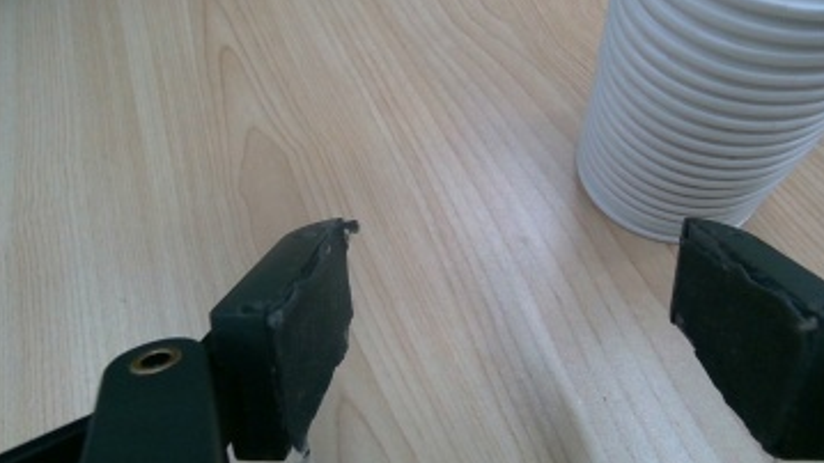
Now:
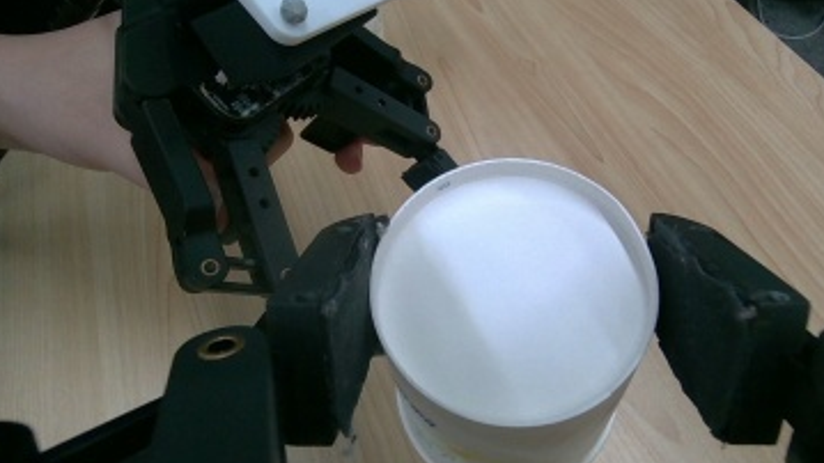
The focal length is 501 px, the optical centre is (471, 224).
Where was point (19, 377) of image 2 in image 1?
[40, 150]
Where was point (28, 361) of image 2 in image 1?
[51, 134]
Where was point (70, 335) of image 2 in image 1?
[101, 108]
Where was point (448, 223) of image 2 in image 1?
out of view
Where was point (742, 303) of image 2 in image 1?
on the gripper
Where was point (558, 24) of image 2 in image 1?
out of view
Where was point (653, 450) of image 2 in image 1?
out of view
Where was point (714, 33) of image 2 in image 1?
out of view
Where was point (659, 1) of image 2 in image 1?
out of view
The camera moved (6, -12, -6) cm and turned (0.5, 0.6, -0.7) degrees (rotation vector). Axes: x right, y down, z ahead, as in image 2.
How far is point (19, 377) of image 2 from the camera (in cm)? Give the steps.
Same point in image 1: (40, 150)
Lens distortion: small
Corrected for the turn = (40, 150) rotated by (-0.5, -0.6, 0.7) degrees = (32, 148)
Parallax in y = 148 - 377 = -229 px
Pixels from centre = 148 - 224 = -76 px
Depth = (focal length × move down - pixels from centre × move ahead) / parallax = (501 × (-12) - (-76) × (-6)) / (-229) = (-6012 - 456) / (-229) = -6468 / (-229) = 28.2 cm
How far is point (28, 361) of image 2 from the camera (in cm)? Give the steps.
Same point in image 1: (51, 134)
Lens distortion: small
Corrected for the turn = (51, 134) rotated by (-0.5, -0.6, 0.7) degrees = (44, 133)
Parallax in y = 133 - 361 = -228 px
Pixels from centre = 133 - 224 = -91 px
Depth = (focal length × move down - pixels from centre × move ahead) / parallax = (501 × (-12) - (-91) × (-6)) / (-228) = (-6012 - 546) / (-228) = -6558 / (-228) = 28.8 cm
